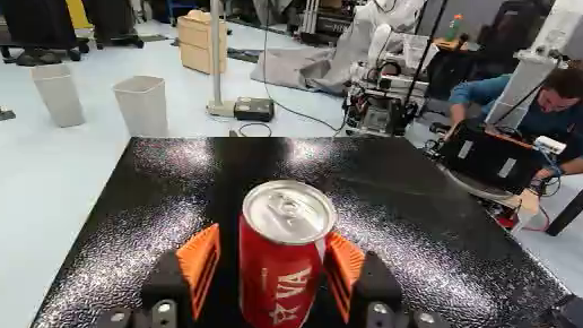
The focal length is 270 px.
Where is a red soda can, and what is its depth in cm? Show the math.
Pixel: (288, 217)
Opposite edges: (240, 246), (321, 269)
Size in pixels = √((321 - 240)² + (269 - 246)²) = 84 px
Real size ≈ 5.3 cm
Depth = focal length × real size / size in pixels = 270 × 5.3 / 84 = 17.0 cm
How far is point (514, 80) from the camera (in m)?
1.194
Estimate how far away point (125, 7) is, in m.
3.736
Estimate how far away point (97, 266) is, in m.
0.241
